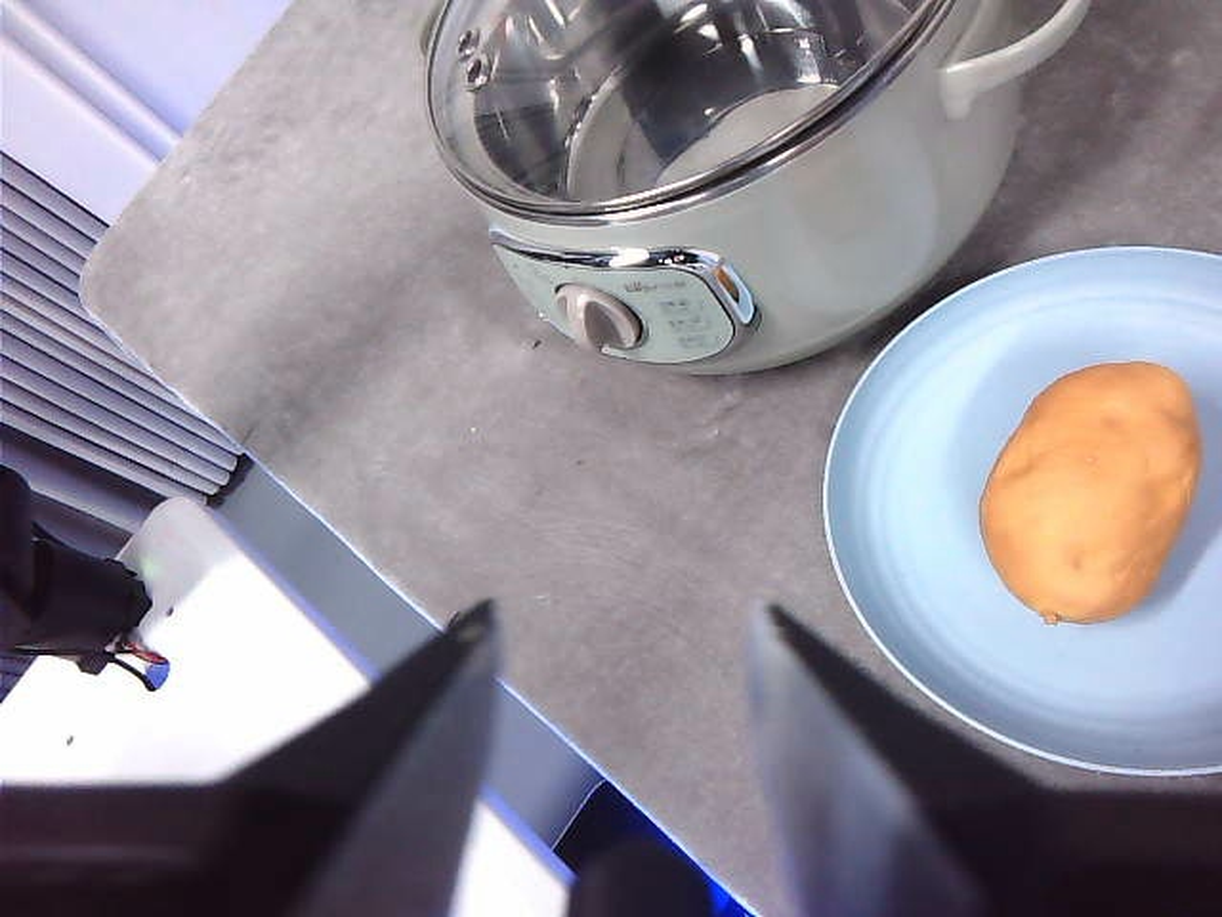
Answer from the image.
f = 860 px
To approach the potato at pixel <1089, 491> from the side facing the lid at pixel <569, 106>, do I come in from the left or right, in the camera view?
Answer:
Left.
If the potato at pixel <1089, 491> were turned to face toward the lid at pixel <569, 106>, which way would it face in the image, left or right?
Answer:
Left.
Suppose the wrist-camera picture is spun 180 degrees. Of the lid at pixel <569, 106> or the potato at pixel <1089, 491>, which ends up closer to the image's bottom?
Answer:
The lid.
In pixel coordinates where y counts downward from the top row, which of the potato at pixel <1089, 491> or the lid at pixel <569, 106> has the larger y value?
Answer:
The potato.
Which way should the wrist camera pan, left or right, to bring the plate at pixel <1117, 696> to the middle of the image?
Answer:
Right.
